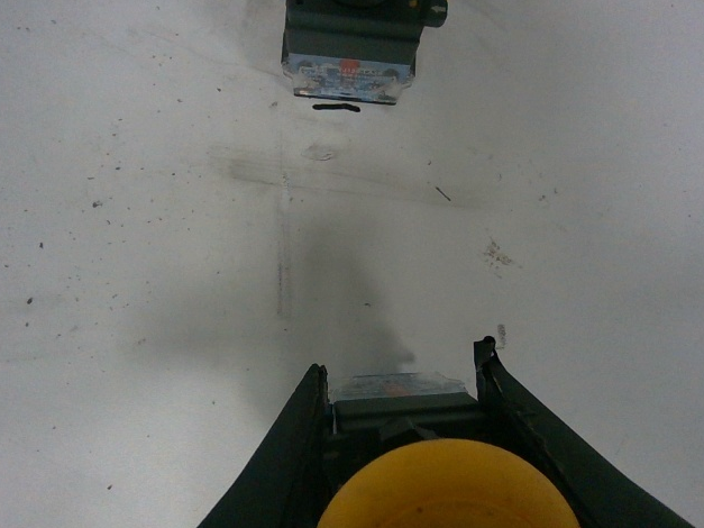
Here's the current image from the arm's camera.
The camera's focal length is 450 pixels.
(1) Give me the range from the camera to the spot at pixel x=298, y=421. No need to be exact. Spell it out.
Solution: Eight centimetres.
(2) Give me the range from the camera to the spot at pixel x=151, y=397. No need to be exact. Spell it out.
Solution: Thirteen centimetres.
(3) Give me the range from the camera to the spot at pixel x=61, y=378. No need to be exact. Spell it out.
Solution: Thirteen centimetres.
